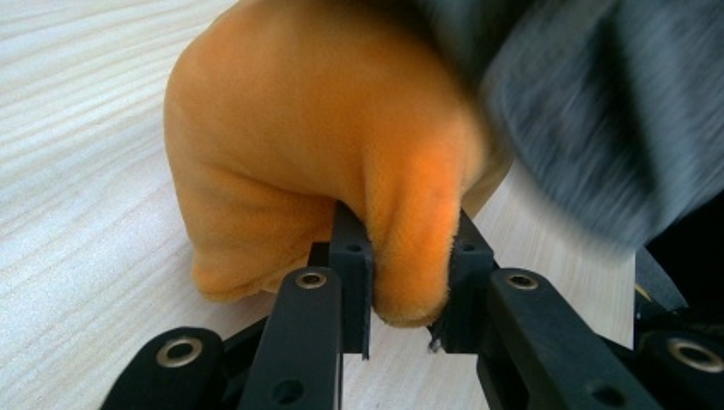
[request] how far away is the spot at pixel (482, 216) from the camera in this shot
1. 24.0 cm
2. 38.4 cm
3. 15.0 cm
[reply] 1
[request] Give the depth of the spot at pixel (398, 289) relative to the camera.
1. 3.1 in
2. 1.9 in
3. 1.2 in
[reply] 1
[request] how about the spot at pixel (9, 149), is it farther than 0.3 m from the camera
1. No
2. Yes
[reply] 1
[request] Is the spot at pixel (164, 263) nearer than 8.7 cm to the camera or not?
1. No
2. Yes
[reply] 1
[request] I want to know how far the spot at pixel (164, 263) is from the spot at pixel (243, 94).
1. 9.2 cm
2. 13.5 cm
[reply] 1
